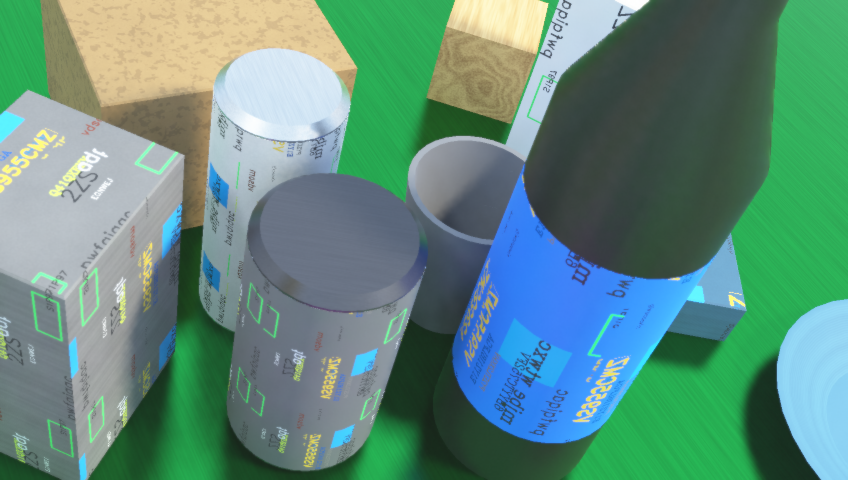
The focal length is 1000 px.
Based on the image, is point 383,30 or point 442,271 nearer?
point 442,271

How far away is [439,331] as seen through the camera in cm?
49.3

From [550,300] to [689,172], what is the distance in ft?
0.248

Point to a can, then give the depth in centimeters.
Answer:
[320,317], 34.5 centimeters

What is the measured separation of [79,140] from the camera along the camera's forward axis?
14.01 inches

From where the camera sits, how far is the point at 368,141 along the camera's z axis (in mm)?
574

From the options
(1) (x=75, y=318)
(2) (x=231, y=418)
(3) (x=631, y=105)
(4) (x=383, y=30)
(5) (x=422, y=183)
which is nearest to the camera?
(3) (x=631, y=105)

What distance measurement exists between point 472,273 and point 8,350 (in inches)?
7.72

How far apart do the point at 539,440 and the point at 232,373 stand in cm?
13.0

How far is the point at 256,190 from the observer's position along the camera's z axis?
0.393m

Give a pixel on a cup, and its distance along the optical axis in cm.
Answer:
[467,205], 49.7 cm

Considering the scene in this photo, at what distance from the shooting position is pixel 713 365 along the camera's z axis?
518 millimetres

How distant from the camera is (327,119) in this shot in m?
0.381

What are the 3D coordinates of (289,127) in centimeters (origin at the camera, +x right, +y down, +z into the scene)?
(-5.0, -4.2, 37.3)

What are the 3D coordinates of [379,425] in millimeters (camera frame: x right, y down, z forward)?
(-20, 84, 453)

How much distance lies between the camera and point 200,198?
1.610 ft

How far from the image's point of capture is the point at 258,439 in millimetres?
415

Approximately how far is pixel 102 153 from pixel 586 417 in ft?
0.701

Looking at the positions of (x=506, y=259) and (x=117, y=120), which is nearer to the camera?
(x=506, y=259)
